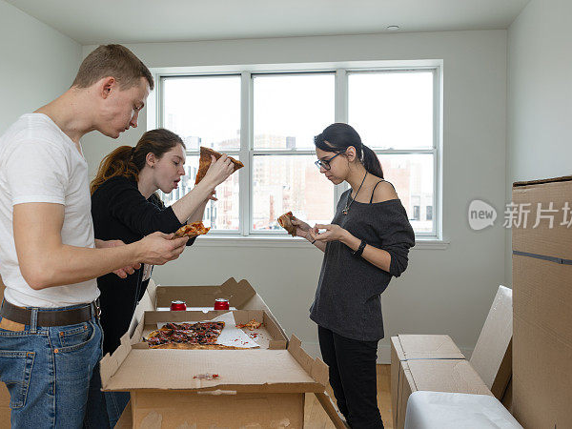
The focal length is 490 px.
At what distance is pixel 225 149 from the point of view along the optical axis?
4202 mm

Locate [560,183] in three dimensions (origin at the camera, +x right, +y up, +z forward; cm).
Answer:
(55, 6, 96)

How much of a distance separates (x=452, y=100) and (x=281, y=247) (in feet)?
5.74

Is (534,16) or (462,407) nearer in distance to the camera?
(462,407)

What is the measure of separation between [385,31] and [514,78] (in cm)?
101

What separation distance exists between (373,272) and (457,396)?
57cm

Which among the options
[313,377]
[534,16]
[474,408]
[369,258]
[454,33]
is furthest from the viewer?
[454,33]

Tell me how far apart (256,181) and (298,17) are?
1374 millimetres

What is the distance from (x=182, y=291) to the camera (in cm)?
238

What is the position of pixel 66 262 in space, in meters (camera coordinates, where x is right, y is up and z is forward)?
(-0.44, -0.10, 0.98)

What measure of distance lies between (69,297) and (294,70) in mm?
3307

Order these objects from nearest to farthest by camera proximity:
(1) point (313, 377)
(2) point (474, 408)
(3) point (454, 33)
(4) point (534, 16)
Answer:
(1) point (313, 377)
(2) point (474, 408)
(4) point (534, 16)
(3) point (454, 33)

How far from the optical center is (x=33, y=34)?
3597 millimetres

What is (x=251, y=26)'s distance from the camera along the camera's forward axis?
3.64m

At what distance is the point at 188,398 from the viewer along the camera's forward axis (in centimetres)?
106

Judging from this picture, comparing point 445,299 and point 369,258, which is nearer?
point 369,258

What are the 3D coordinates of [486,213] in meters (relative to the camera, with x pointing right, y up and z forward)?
(1.56, 0.01, 3.75)

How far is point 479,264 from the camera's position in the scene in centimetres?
371

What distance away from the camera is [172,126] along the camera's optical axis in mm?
4340

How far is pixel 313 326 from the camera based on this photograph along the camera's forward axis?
3.89 metres

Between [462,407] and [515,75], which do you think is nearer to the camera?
[462,407]

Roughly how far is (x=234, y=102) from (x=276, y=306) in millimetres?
1765

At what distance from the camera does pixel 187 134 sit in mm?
4309
